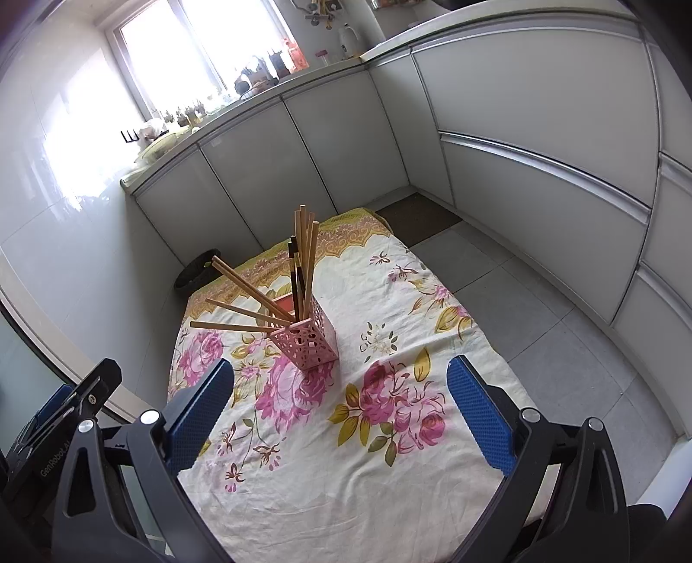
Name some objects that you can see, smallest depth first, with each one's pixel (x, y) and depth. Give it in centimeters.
floral tablecloth: [368, 454], 27.6 cm
wooden chopstick: [221, 266], 38.2 cm
pink plastic basket: [310, 342], 38.3 cm
white kitchen cabinet: [398, 84], 77.8 cm
white kitchen cabinet: [342, 122], 101.2 cm
white kitchen cabinet: [262, 162], 102.5 cm
white kitchen cabinet: [188, 206], 102.8 cm

